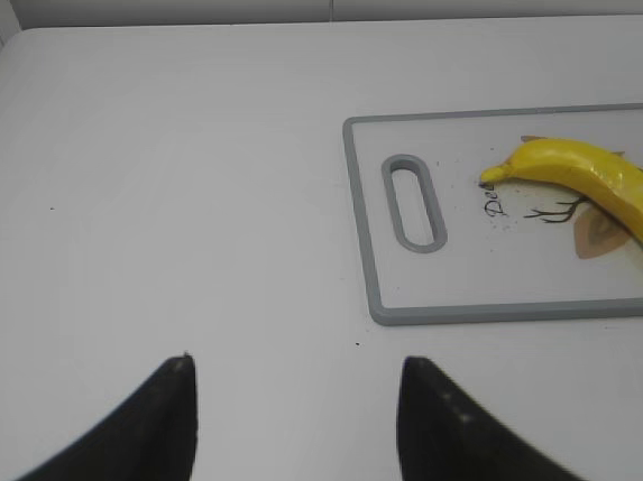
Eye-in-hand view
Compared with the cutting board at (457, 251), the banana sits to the right in the photo.
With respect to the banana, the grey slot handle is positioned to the left in the frame.
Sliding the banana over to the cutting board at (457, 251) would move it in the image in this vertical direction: down.
